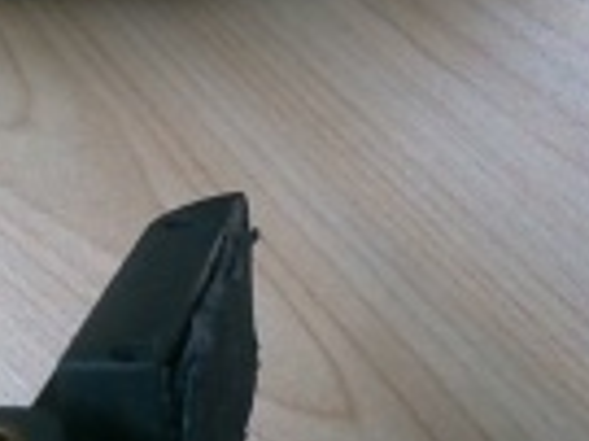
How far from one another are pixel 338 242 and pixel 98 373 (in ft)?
0.299

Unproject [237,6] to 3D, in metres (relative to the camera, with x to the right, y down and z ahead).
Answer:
(-0.010, -0.038, 0.171)

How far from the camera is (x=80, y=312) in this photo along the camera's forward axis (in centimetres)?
16.1

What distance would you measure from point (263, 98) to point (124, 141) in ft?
0.083

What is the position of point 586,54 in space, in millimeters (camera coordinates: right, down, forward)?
(51, -29, 161)

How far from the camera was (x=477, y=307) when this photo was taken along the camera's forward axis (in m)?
0.153

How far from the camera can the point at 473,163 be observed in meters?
0.159

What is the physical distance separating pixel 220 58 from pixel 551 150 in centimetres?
6.0

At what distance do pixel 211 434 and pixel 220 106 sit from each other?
9.6 cm

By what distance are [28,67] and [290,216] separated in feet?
0.179

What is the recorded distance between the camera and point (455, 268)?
155 mm

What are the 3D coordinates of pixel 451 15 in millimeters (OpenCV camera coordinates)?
(28, -36, 165)

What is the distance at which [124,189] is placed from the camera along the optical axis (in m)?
0.166

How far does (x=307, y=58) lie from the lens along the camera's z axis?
0.167 m

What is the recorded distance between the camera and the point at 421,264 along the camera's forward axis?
156 mm

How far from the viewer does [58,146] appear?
0.169 metres

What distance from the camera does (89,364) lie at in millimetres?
71
